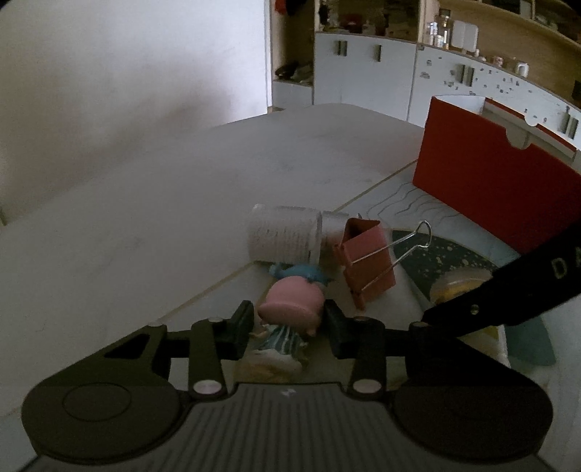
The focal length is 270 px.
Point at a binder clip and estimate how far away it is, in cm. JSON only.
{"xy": [367, 261], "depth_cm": 16.1}
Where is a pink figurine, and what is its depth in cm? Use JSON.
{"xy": [291, 309], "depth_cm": 13.6}
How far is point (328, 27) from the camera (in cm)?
193.4
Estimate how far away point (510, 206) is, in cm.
20.9
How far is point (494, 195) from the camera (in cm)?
22.1
